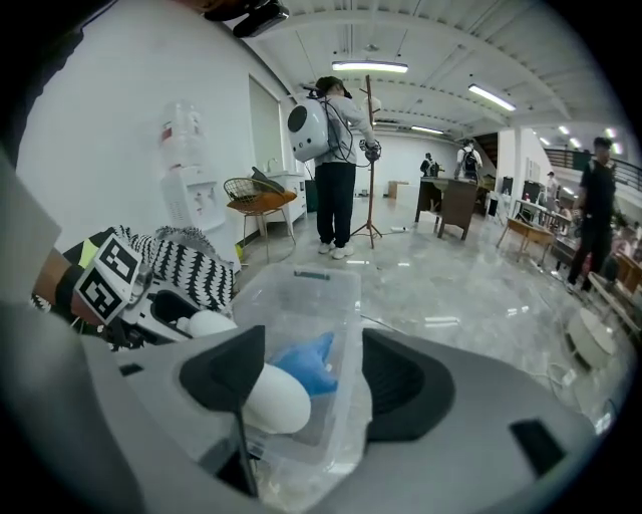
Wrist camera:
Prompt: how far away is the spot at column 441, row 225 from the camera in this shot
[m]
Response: 1.654 metres

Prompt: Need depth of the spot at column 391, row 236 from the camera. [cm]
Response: 174.9 centimetres

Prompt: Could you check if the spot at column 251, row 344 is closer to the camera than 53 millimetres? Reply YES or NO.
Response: NO

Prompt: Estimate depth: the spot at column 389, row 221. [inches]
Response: 92.5 inches

